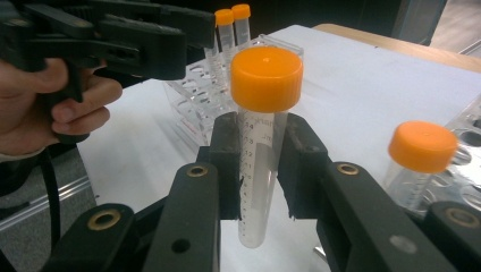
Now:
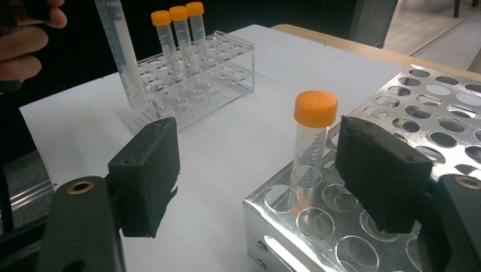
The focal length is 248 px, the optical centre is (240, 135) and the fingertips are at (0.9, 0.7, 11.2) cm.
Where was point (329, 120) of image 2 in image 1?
[441, 165]
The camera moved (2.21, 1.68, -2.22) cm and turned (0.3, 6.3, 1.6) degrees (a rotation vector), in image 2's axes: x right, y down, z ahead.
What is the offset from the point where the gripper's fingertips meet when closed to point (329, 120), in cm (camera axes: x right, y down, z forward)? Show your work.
In image 1: (441, 165)
Lens distortion: small
Corrected for the turn = (441, 165) rotated by (-0.3, -6.3, -1.6) degrees = (400, 159)
Disparity in x = 400 - 329 = 71 px
Pixels from centre = 400 - 240 = 160 px
Depth = (focal length * move right - pixels from centre * move ahead) / disparity = (248 * 2.21 - 160 * (-2.22)) / 71 = (548.08 - (-355.2)) / 71 = 903.28 / 71 = 12.7 cm
Right of the camera = (x - centre x) * depth / focal length = (329 - 240) * 12.7 / 248 = 4.6 cm
Down from the camera = (y - centre y) * depth / focal length = (120 - 135) * 12.7 / 248 = -0.8 cm
From the fingertips = (right, down, depth) - fingertips = (4.6, -0.8, 12.7) - (0.9, 0.7, 11.2) = (3.7, -1.5, 1.5) cm
Between the fingers? no
